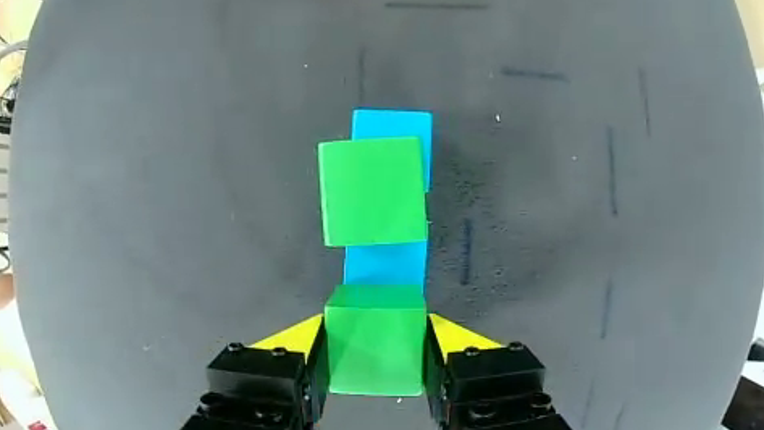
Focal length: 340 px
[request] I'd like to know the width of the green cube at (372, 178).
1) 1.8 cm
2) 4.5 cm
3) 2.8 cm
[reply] 3)
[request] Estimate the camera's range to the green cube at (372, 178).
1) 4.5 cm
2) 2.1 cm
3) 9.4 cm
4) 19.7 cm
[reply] 3)
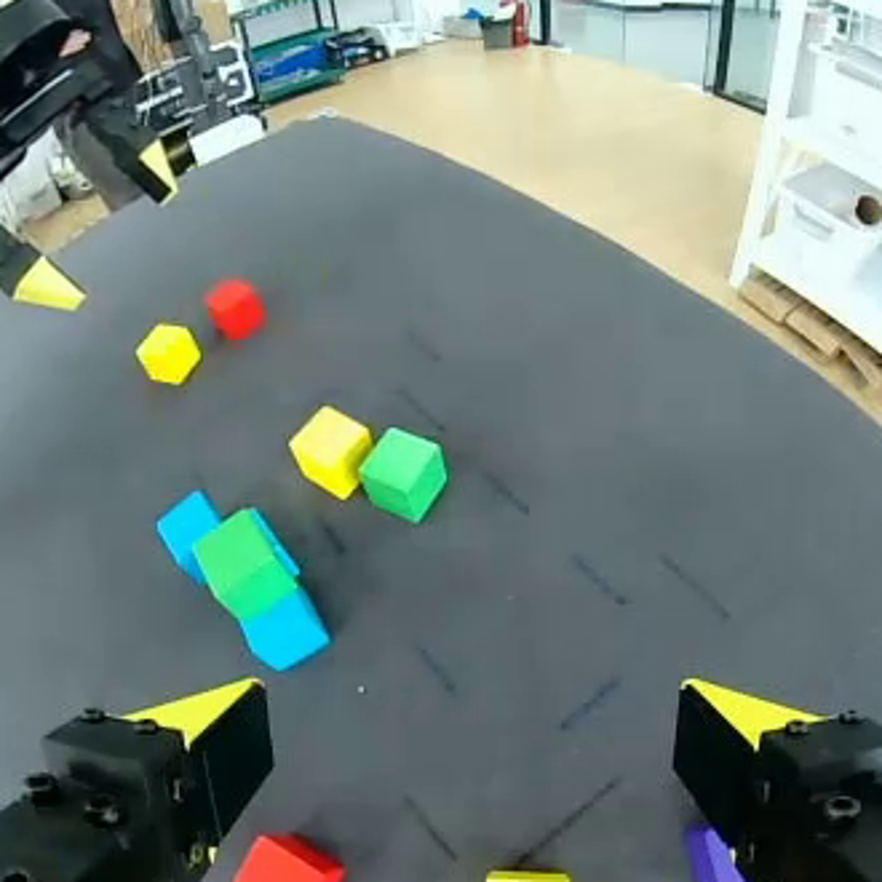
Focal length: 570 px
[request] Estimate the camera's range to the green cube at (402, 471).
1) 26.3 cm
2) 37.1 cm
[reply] 1)
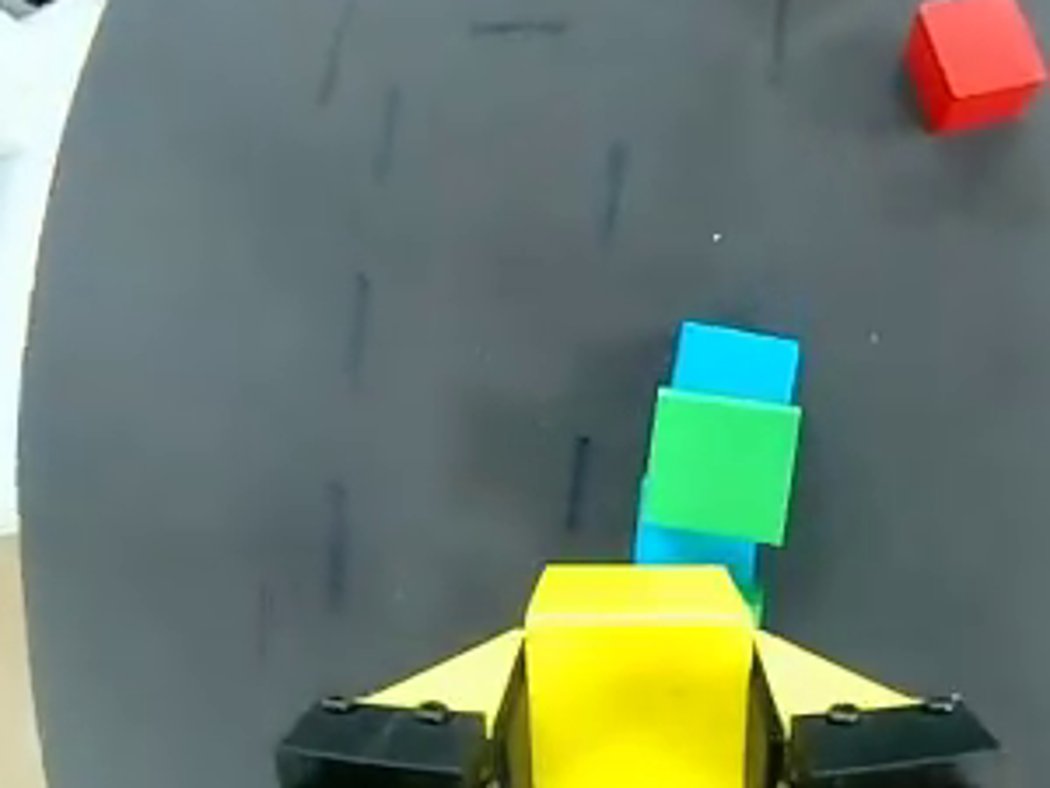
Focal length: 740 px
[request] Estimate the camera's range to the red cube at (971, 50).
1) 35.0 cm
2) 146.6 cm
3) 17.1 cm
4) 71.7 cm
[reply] 3)
